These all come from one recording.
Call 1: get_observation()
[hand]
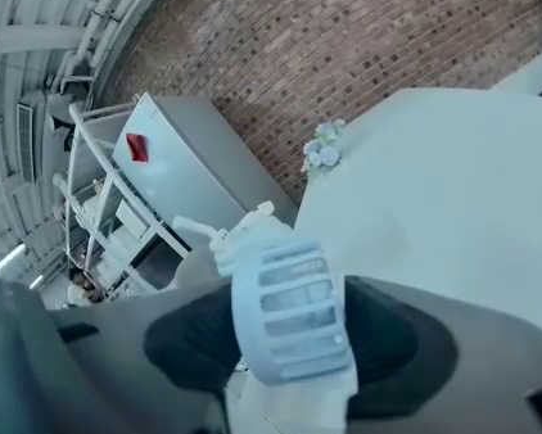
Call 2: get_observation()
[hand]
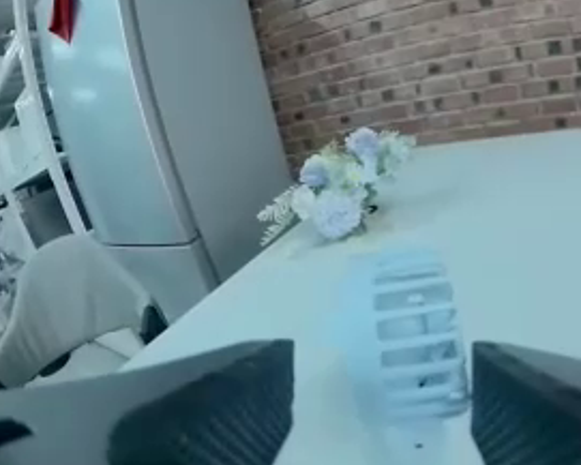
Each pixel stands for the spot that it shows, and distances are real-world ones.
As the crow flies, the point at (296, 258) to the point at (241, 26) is 94.5 cm.
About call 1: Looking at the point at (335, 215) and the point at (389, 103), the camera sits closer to the point at (335, 215).
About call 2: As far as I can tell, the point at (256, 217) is 109.0 cm from the camera.
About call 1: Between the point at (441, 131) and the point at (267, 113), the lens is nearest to the point at (441, 131).
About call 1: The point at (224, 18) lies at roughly 90.5 cm from the camera.
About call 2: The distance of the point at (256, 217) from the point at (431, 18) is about 85.6 cm.
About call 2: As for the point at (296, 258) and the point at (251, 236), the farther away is the point at (251, 236).
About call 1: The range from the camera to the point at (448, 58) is 65.2 cm.
